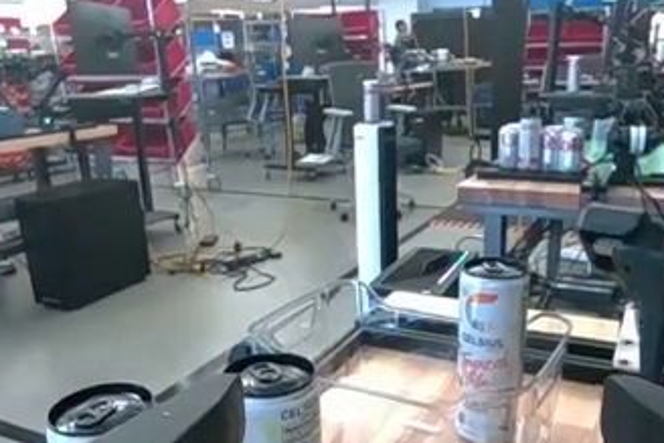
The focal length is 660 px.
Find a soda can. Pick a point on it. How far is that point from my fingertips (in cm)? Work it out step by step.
Where the fingertips would meet: pixel (433, 407), depth ~ 11.0 cm
Soda can: pixel (106, 405), depth ~ 35.0 cm
Ahead = object depth - fingertip depth = 35.0 - 11.0 = 24.0 cm
Right of the fingertips ~ -15.3 cm
Down from the fingertips ~ 4.1 cm
Distance = sqrt(ahead**2 + right**2 + down**2) = sqrt(24.0**2 + (-15.3)**2 + 4.1**2) = 28.8 cm
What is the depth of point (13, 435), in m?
2.276
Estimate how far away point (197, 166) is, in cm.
498.7
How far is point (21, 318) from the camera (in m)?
3.278
